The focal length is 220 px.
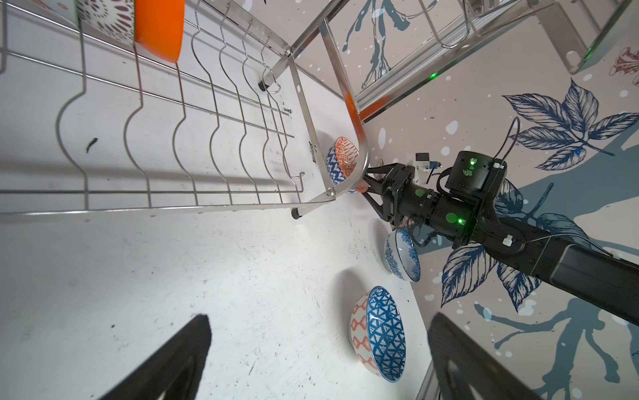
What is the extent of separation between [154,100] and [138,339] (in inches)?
8.48

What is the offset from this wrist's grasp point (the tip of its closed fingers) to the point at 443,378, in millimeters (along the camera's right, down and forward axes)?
(48, 15, -8)

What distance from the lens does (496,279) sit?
0.56m

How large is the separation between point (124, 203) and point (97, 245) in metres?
0.04

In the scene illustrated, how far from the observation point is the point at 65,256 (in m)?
0.16

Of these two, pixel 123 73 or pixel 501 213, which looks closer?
pixel 123 73

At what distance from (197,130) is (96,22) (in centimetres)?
12.0

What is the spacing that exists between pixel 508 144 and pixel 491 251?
379mm

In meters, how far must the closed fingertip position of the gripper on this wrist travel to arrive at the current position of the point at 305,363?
0.23

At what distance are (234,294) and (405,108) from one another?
69.2 centimetres

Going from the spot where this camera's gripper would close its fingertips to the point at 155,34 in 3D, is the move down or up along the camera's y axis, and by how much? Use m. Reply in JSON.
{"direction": "up", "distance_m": 0.166}

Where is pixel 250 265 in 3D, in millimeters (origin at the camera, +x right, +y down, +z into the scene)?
(-81, 78, 268)

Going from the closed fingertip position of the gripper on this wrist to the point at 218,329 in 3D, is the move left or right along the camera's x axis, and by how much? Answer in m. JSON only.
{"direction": "left", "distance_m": 0.097}

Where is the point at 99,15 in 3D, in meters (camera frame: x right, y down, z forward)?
(-0.152, -0.116, 0.155)

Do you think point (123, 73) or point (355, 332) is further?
point (355, 332)

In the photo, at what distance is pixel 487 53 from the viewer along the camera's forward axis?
57.7cm

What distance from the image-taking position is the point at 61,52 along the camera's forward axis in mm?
197

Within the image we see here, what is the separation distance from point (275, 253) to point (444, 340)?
244 millimetres

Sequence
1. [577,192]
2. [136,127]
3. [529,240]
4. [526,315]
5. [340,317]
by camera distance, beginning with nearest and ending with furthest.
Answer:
[136,127] < [529,240] < [340,317] < [577,192] < [526,315]

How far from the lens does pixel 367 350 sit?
29.7 centimetres

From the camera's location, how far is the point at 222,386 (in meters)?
0.20

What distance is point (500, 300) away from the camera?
0.55m

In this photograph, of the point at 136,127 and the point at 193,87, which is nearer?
the point at 136,127

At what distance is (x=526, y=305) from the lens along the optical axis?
1.716 feet

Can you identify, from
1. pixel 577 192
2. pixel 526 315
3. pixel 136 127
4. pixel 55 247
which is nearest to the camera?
pixel 55 247

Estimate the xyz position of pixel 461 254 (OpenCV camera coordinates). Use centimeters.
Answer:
(38.6, 15.0, 60.7)

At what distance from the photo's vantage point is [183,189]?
0.779 feet
